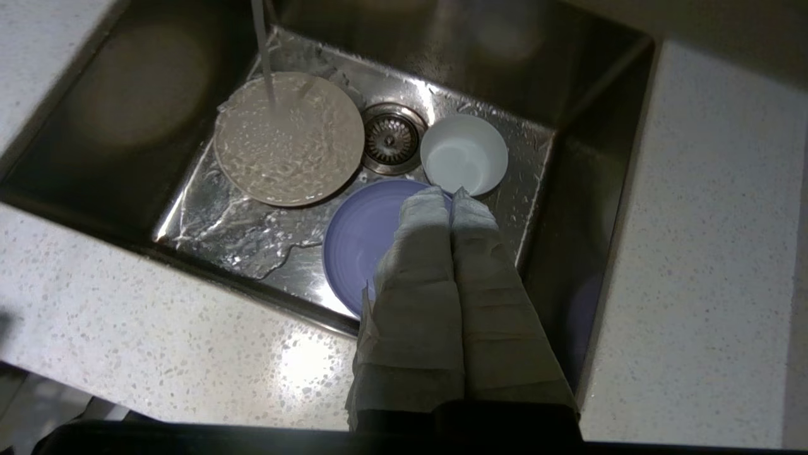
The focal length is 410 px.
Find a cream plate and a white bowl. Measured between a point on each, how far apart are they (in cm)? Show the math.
Cream plate: pixel (289, 137), depth ≈ 55.4 cm
White bowl: pixel (464, 154), depth ≈ 59.2 cm
Offset in the image plane ≈ 24.5 cm
Depth offset = 59.2 − 55.4 = 3.8 cm
Distance = √(offset in the image plane² + depth offset²) = √(24.5² + 3.8²) = 24.8 cm
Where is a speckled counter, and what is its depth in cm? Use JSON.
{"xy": [126, 303], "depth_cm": 29.5}
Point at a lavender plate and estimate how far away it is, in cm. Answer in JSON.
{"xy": [363, 231], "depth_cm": 53.0}
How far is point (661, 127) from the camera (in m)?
0.39
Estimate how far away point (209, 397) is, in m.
0.28
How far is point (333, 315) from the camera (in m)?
0.50
